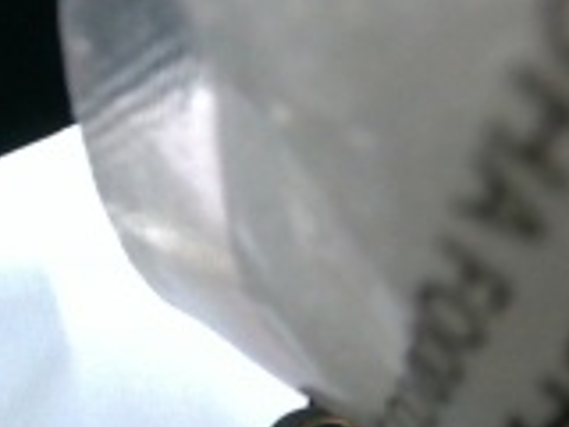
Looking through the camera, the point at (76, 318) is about thirty-one centimetres away.
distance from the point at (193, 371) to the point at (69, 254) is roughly nine centimetres
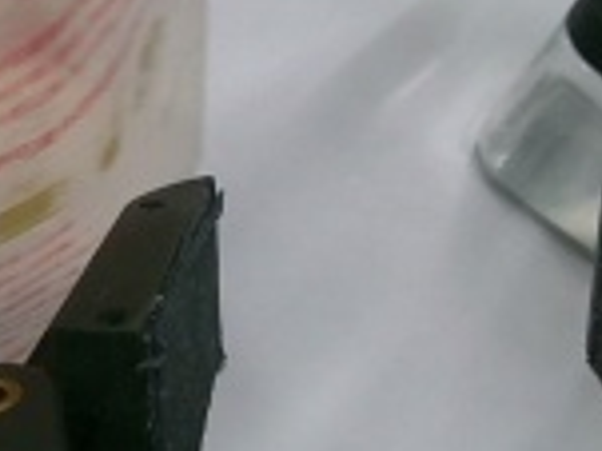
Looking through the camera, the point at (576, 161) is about twenty-eight centimetres away.
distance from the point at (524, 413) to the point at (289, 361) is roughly eight centimetres
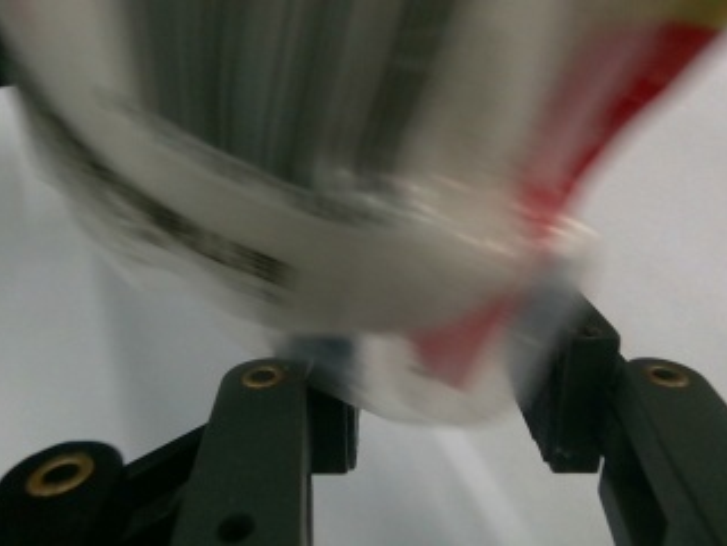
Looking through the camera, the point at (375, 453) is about fifteen centimetres away.
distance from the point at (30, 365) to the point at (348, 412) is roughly sixteen centimetres
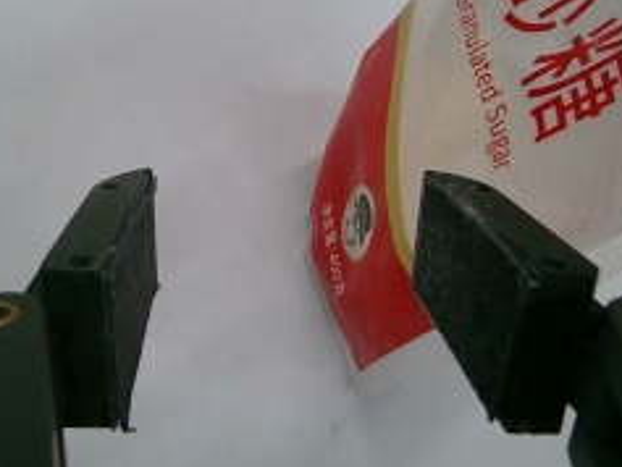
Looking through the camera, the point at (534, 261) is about eight centimetres away.
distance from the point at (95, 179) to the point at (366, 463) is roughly thirteen centimetres
